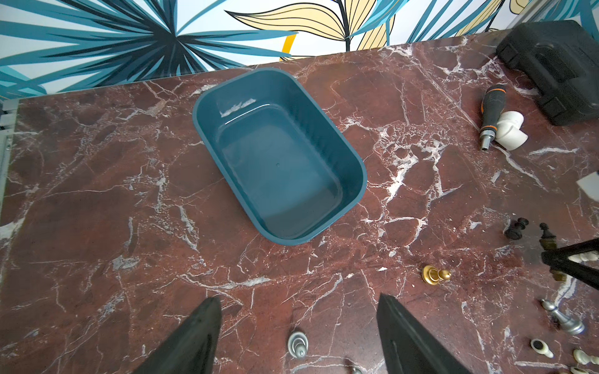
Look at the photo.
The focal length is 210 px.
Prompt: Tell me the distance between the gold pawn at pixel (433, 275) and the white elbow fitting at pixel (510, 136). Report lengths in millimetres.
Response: Close to 306 millimetres.

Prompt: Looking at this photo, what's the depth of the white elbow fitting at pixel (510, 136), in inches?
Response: The camera is 15.3 inches from the white elbow fitting at pixel (510, 136).

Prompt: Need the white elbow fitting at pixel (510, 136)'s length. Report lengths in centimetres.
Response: around 7.1 centimetres

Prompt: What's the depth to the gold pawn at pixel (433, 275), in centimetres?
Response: Its depth is about 29.3 centimetres.

